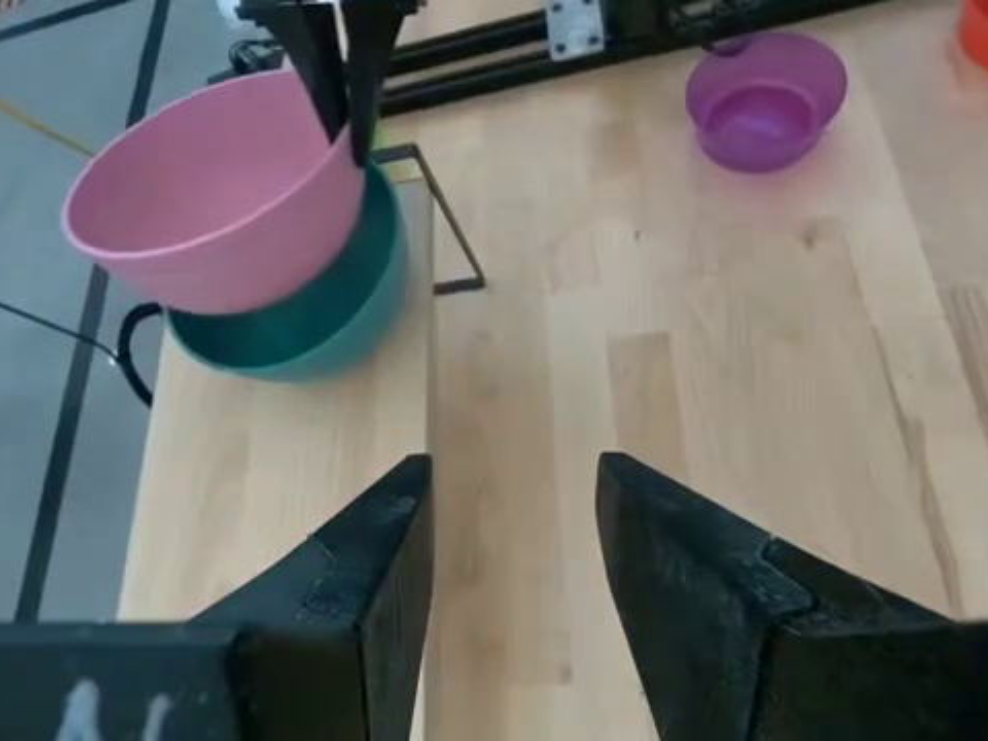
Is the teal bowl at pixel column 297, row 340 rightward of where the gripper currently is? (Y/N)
N
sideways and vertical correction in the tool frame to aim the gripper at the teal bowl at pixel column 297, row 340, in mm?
left 104 millimeters, down 54 millimeters
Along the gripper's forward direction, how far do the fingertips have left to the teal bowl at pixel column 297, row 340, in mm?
around 266 millimeters
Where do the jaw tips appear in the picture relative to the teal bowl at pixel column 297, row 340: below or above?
below
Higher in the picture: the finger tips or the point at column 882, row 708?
the finger tips
